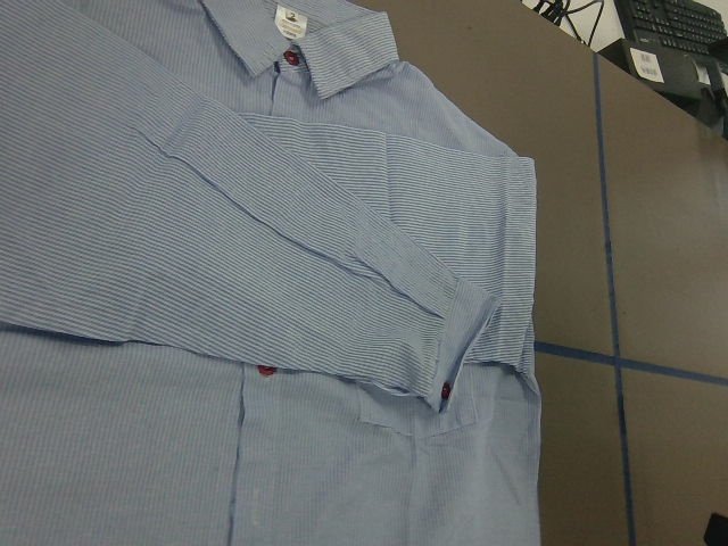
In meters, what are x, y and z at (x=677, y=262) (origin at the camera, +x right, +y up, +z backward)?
(0.405, 0.018, -0.683)

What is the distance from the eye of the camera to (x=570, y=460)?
1.624ft

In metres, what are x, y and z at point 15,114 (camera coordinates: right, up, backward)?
(-0.200, 0.093, -0.302)

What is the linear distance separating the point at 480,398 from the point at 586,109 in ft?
1.316

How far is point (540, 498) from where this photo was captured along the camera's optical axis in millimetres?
464

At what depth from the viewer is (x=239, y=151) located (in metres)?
0.371

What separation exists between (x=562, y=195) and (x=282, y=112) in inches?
13.04

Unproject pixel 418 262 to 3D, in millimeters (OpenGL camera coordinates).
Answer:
(44, 11, -437)

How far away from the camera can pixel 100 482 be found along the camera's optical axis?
0.286 m

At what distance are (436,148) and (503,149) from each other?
0.311ft

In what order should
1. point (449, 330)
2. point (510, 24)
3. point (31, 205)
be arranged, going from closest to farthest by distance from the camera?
point (31, 205) → point (449, 330) → point (510, 24)

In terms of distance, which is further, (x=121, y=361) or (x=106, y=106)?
(x=106, y=106)

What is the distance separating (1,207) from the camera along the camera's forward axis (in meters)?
0.286

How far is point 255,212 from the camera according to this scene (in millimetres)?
366

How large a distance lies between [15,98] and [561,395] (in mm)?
491

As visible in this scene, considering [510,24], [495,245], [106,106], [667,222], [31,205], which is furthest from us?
[667,222]

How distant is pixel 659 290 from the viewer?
643 mm

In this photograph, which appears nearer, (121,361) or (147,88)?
(121,361)

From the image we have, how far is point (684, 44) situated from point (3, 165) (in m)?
1.187

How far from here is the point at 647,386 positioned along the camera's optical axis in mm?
589

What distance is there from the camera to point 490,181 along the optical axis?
0.510 m

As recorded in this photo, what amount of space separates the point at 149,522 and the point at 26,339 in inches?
4.74

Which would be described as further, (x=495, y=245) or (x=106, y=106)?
(x=495, y=245)
